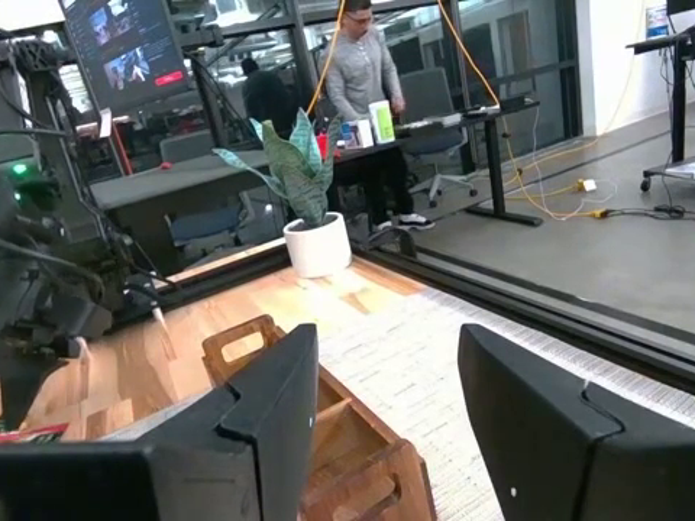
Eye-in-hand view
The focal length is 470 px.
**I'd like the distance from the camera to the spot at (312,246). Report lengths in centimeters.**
Around 70.1 centimeters

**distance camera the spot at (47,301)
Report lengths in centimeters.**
Around 45.3 centimeters

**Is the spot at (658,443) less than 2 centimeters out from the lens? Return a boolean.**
False

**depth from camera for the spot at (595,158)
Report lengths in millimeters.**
Around 4108 millimeters

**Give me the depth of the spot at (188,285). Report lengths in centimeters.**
Around 76.4 centimeters

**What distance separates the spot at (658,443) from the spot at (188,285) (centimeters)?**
Around 76.9 centimeters

